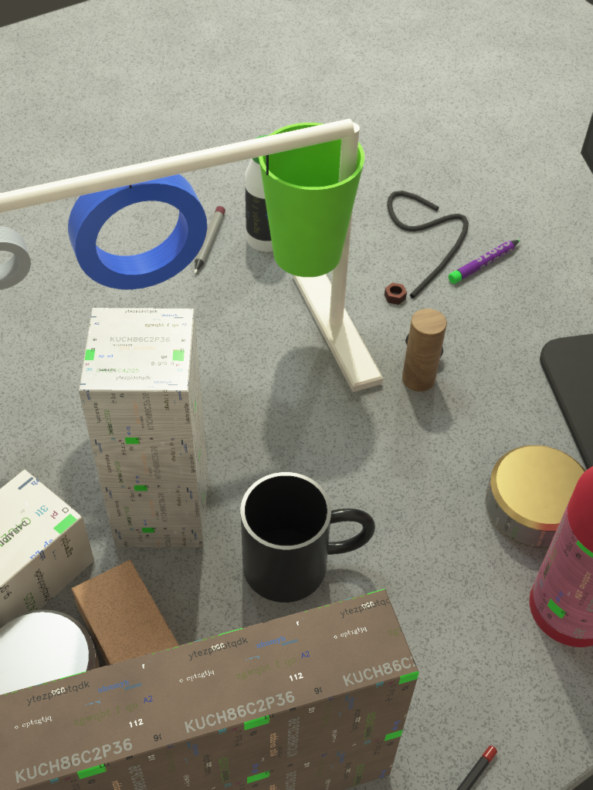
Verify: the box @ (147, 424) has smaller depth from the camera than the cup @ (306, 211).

yes

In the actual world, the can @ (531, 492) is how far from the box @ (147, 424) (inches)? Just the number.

13.0

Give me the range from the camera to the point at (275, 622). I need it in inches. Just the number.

23.5

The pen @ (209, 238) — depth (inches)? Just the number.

41.3

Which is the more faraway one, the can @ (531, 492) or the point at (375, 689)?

can @ (531, 492)

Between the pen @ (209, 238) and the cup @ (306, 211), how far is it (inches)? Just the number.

9.9

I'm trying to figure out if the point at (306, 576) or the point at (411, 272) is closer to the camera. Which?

point at (306, 576)

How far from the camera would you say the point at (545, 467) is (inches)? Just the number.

33.4

